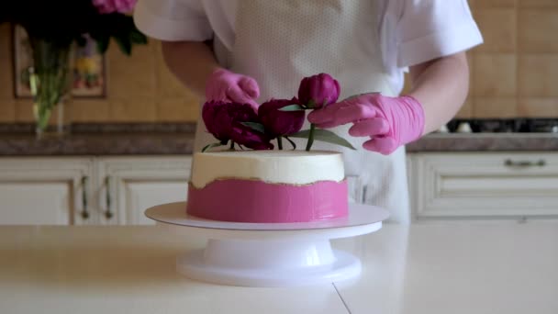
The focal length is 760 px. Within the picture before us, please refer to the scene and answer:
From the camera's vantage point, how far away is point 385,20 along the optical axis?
120 centimetres

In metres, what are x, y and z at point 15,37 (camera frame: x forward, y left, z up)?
(2.38, 0.83, 0.37)

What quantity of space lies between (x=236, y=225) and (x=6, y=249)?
0.34m

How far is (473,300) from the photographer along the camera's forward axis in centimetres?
63

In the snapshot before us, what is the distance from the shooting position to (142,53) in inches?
94.4

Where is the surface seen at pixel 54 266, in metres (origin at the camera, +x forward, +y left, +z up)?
(0.77, 0.23, -0.11)

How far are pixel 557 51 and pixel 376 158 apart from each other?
1471 millimetres

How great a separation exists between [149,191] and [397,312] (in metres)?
1.40

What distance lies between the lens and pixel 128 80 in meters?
2.40

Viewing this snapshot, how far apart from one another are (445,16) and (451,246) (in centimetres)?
39

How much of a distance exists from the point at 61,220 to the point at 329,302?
142cm

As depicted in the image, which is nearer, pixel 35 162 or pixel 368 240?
pixel 368 240

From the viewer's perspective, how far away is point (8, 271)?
2.48ft

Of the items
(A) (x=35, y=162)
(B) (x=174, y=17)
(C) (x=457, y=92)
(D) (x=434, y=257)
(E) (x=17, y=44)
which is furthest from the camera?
(E) (x=17, y=44)

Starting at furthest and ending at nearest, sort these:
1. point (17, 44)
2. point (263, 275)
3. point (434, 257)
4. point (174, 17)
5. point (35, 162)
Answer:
1. point (17, 44)
2. point (35, 162)
3. point (174, 17)
4. point (434, 257)
5. point (263, 275)

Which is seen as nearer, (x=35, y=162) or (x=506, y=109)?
(x=35, y=162)

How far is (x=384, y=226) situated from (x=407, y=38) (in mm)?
303

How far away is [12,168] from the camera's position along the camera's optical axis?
1.91 metres

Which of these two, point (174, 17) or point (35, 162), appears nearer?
point (174, 17)

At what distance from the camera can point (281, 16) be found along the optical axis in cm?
121

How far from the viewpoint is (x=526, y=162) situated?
77.3 inches

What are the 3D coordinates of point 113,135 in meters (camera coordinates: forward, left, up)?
(2.18, 0.48, 0.06)

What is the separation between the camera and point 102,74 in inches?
94.3
